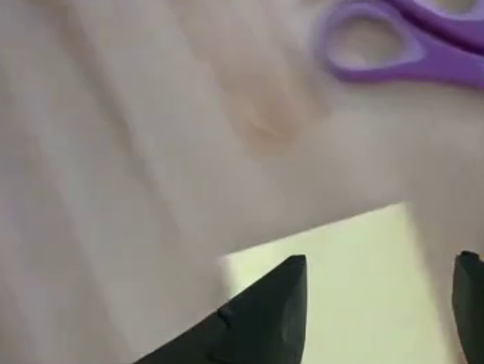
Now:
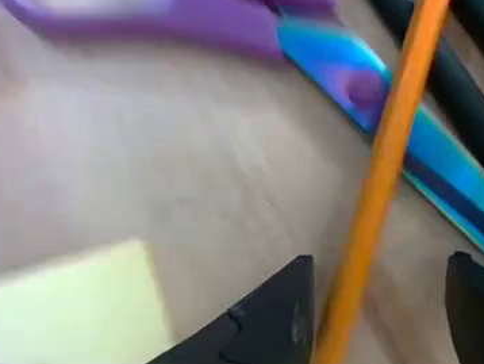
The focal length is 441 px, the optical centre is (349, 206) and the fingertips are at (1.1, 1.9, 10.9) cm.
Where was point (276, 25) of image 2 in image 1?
out of view
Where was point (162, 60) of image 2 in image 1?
[413, 91]
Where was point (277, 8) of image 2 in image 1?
out of view
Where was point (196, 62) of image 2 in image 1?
[433, 92]
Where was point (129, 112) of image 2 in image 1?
[391, 127]
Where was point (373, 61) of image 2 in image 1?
out of view
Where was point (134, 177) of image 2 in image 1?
[396, 166]
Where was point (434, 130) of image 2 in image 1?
out of view
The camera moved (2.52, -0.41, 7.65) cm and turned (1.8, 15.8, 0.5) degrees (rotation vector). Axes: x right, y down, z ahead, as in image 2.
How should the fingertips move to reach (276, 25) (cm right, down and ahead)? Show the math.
Match in image 1: out of view, so can't triangulate
Depth ≈ 12.0 cm
Right of the camera = (x - centre x) · depth / focal length = (276 - 349) · 12.0 / 441 = -2.0 cm
Down from the camera = (y - centre y) · depth / focal length = (25 - 206) · 12.0 / 441 = -4.9 cm
From the fingertips = (right, down, depth) - fingertips = (-2.0, -4.9, 12.0) - (1.1, 1.9, 10.9) = (-3.1, -6.8, 1.1) cm
Between the fingers? no
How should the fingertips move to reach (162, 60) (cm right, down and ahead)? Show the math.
Match in image 1: (413, 91)
Lens distortion: small
Without the rotation = (413, 91) rotated by (-1.8, -15.8, -0.5) degrees = (290, 106)
Shift in x = 290 - 162 = 128 px
Pixels from centre = 290 - 349 = -59 px
Depth = (focal length · move right - pixels from centre · move ahead) / shift = (441 · 2.52 - (-59) · 7.65) / 128 = (1111.32 - (-451.35)) / 128 = 1562.67 / 128 = 12.2 cm
Right of the camera = (x - centre x) · depth / focal length = (162 - 349) · 12.2 / 441 = -5.2 cm
Down from the camera = (y - centre y) · depth / focal length = (60 - 206) · 12.2 / 441 = -4.0 cm
From the fingertips = (right, down, depth) - fingertips = (-5.2, -4.0, 12.2) - (1.1, 1.9, 10.9) = (-6.3, -5.9, 1.3) cm
Between the fingers? no
